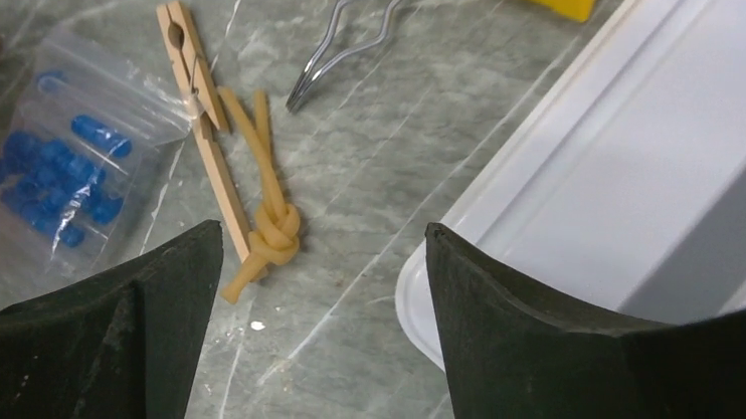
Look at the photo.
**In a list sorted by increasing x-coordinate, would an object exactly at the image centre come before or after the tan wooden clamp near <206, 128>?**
After

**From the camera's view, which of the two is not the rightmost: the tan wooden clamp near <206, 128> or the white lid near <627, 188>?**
The tan wooden clamp

